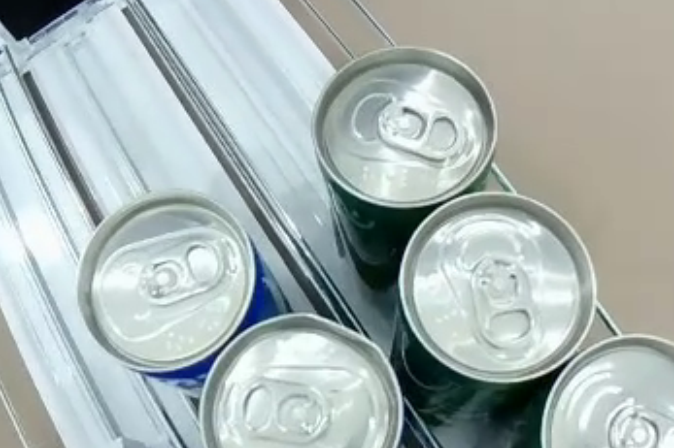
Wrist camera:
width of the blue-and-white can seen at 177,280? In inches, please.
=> I'd say 2.0 inches.
